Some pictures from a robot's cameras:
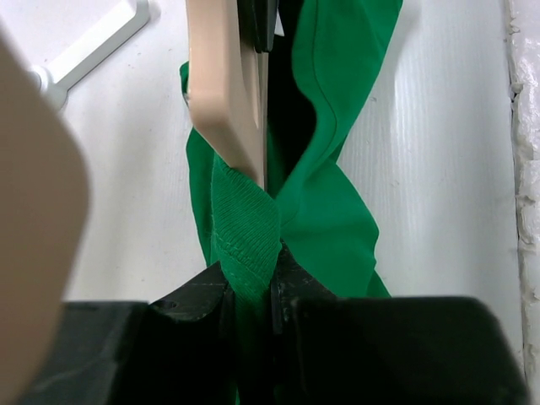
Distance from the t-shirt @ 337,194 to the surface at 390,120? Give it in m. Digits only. 0.101
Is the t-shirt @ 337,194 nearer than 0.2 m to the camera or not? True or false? false
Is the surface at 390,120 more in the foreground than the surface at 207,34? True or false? false
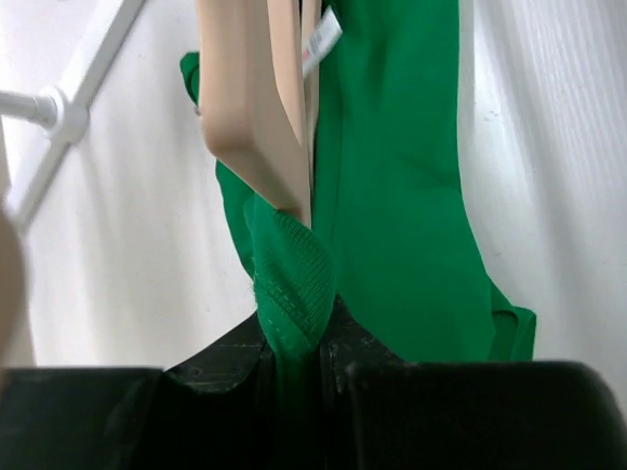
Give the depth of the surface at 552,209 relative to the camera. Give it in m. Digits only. 0.248
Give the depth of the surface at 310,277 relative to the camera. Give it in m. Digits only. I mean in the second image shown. 0.089
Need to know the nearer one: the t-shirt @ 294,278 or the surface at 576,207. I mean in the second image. t-shirt @ 294,278
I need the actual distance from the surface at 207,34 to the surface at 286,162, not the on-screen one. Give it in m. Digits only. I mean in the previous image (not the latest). 0.204
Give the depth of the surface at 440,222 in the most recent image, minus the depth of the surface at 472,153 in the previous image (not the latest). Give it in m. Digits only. -0.040
